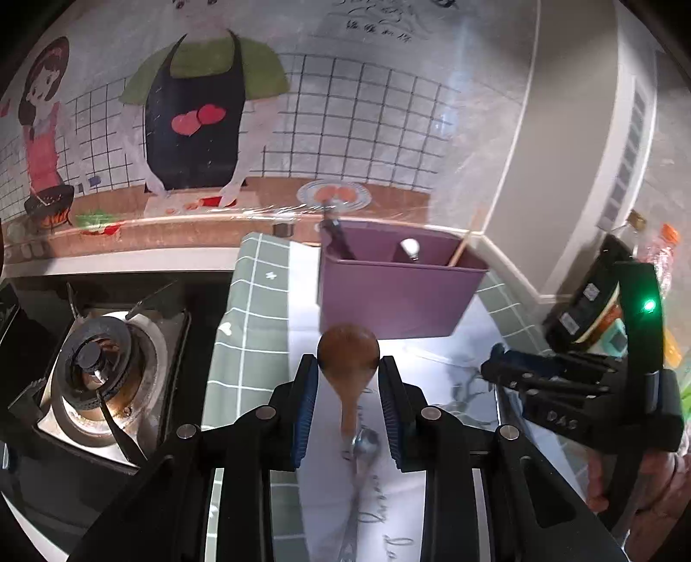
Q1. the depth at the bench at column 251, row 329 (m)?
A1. About 0.283m.

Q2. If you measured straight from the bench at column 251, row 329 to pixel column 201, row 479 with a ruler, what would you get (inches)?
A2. Looks like 9.4in.

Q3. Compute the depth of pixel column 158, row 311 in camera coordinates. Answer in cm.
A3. Looks like 24.4cm.

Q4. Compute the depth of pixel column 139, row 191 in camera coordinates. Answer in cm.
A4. Roughly 31.9cm from the viewpoint.

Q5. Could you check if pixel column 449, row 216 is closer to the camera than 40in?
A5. yes

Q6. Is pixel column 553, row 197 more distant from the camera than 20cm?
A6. yes

